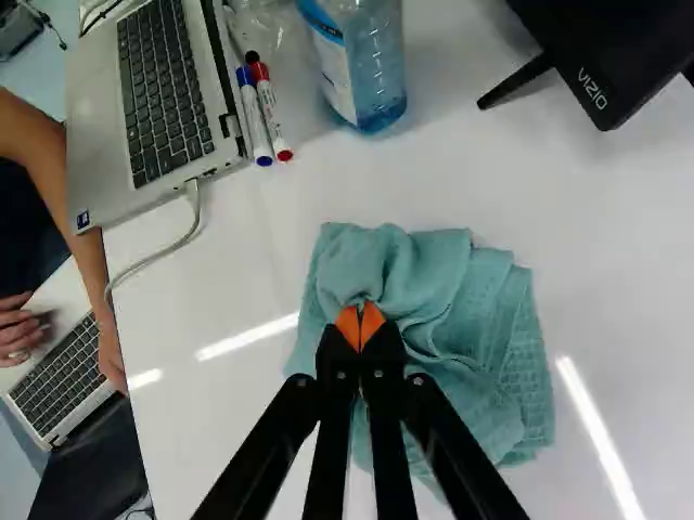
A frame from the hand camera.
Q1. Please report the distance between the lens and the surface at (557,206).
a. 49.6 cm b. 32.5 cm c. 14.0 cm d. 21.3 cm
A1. d. 21.3 cm

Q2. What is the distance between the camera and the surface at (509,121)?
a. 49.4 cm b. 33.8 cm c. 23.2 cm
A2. c. 23.2 cm

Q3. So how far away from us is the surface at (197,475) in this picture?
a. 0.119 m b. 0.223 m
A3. b. 0.223 m

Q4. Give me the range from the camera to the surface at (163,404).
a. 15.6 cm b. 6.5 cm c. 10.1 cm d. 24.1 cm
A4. d. 24.1 cm

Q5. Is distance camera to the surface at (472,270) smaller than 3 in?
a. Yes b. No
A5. b. No

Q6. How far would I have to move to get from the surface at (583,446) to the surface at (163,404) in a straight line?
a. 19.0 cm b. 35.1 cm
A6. b. 35.1 cm

